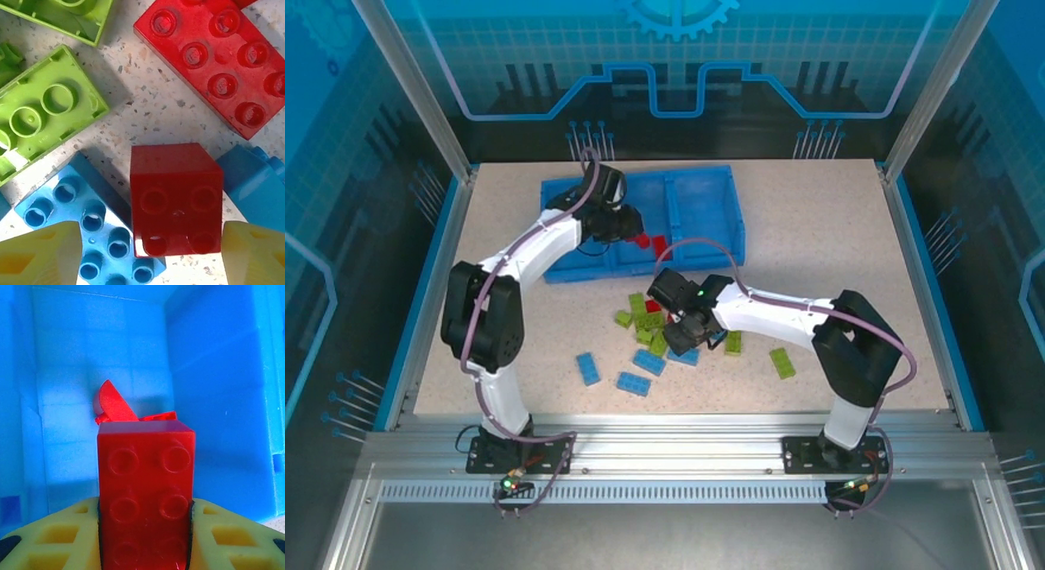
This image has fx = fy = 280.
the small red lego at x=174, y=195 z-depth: 0.09 meters.
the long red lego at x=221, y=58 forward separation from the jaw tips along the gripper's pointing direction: 0.04 meters.
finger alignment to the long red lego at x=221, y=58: 0.03 meters right, then 0.05 meters up.
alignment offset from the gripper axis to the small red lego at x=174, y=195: 0.01 meters right, then 0.01 meters up.
